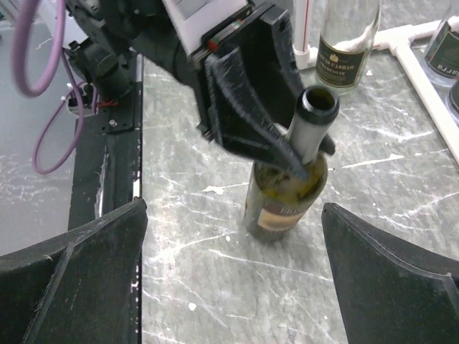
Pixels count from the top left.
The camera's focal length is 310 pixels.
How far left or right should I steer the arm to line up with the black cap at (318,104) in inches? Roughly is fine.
I'd say 2 inches to the right.
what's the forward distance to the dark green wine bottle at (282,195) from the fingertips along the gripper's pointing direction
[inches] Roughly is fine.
4 inches ahead.
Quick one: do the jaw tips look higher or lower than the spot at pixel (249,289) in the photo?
In the photo, the jaw tips appear higher than the spot at pixel (249,289).
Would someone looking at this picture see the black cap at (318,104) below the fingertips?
No.
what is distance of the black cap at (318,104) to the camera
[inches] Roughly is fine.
Close to 9 inches.
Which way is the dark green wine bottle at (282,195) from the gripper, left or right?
The dark green wine bottle at (282,195)? right.
